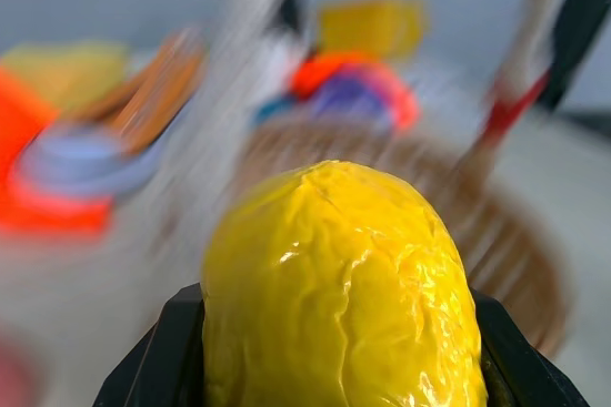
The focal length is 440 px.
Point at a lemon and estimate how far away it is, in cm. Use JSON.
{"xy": [346, 390], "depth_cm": 5.4}
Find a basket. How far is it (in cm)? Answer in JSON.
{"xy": [509, 258], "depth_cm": 23.3}
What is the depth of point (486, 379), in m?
0.065
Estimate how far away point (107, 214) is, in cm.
33.9
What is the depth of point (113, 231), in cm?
32.8
